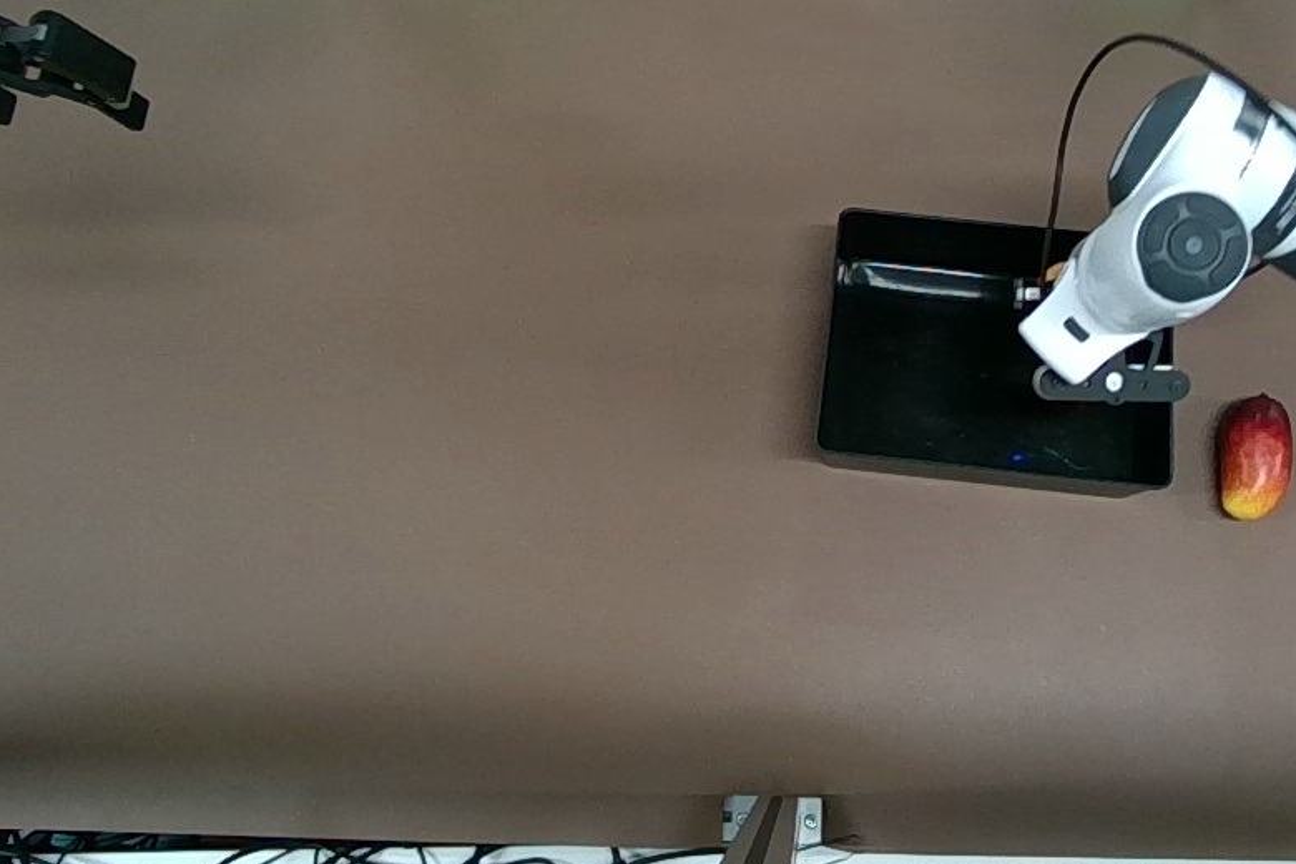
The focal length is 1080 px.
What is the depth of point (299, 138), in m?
1.19
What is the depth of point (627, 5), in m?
1.24
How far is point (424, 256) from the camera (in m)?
1.14
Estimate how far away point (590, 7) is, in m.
1.24
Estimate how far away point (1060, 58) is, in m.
1.22
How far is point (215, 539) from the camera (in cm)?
104.5
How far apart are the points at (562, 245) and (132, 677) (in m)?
0.57
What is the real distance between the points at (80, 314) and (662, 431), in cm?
61.7
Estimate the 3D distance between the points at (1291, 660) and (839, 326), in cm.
52.8
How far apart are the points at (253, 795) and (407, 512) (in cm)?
27.5
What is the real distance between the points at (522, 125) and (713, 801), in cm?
71.8
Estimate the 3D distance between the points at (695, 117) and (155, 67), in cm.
60.9
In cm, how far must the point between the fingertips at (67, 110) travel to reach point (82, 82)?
9.3
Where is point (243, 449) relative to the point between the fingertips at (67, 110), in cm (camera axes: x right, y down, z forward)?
-8.4, 25.7, 38.4
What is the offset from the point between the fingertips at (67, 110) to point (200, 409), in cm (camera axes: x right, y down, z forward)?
-13.4, 21.8, 39.8
